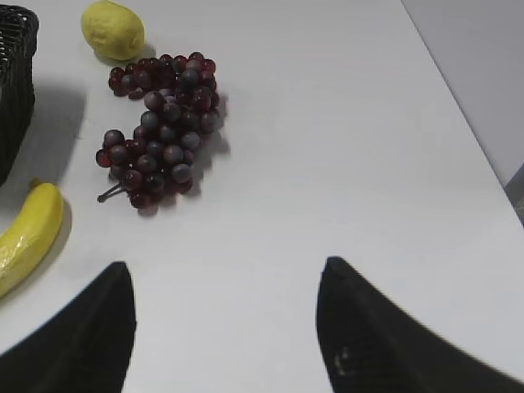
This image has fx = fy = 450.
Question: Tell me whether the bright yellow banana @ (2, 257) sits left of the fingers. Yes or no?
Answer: Yes.

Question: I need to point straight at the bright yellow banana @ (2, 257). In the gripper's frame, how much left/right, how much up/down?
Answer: Left by 0.18 meters and down by 0.12 meters.

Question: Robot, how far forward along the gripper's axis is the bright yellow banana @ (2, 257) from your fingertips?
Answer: ~0.22 meters.

